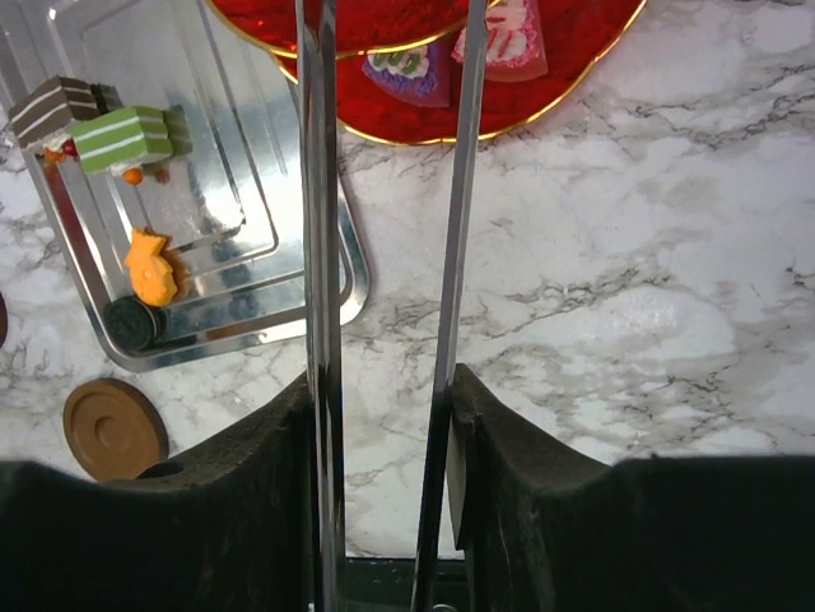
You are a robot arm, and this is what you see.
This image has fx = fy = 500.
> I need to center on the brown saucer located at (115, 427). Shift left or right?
left
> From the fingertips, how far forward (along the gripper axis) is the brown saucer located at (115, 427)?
13.0 cm
